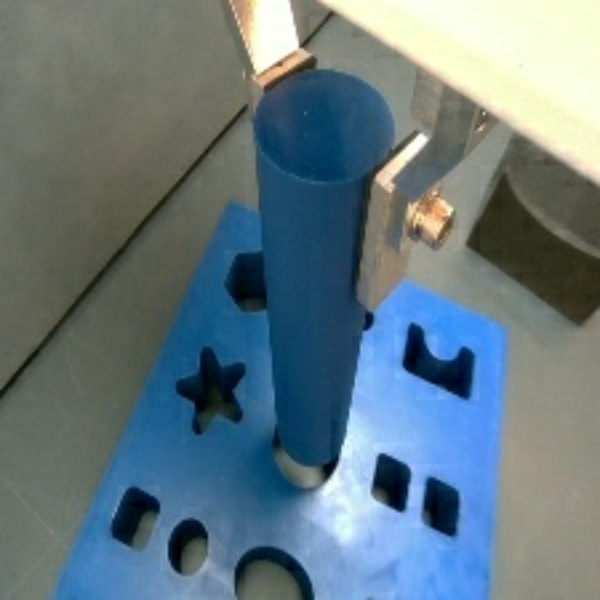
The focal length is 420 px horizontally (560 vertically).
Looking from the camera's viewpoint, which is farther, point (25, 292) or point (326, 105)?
point (25, 292)

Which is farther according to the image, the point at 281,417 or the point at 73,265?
the point at 73,265

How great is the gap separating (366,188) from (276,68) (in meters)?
0.04

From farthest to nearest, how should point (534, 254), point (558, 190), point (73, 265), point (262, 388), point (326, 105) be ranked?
1. point (558, 190)
2. point (534, 254)
3. point (73, 265)
4. point (262, 388)
5. point (326, 105)

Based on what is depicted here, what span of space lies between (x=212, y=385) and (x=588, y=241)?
1.267 ft

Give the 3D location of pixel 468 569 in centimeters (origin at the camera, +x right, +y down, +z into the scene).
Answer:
(10.0, 12.0, 24.2)

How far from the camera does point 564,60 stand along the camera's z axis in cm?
6.6

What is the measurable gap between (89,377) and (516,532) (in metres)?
0.33

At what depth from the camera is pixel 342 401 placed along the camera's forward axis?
7.60 inches

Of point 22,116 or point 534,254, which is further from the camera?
point 534,254

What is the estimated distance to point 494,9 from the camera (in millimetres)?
71

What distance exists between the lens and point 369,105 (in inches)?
5.22

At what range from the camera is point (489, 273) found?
15.75 inches

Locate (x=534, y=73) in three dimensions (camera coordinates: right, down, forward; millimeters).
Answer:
(37, -27, 66)

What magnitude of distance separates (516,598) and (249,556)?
0.624ft

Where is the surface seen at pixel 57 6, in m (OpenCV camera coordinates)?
(-0.183, -0.166, 0.318)

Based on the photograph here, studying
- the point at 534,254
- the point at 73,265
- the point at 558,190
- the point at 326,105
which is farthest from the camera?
the point at 558,190

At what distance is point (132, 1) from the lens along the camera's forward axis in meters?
0.36

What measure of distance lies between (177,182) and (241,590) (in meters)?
0.28

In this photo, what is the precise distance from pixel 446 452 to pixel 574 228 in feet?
0.89

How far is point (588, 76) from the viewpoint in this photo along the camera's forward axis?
0.211ft

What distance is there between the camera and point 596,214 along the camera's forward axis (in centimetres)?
41.6

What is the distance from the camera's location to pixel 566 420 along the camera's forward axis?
1.133ft
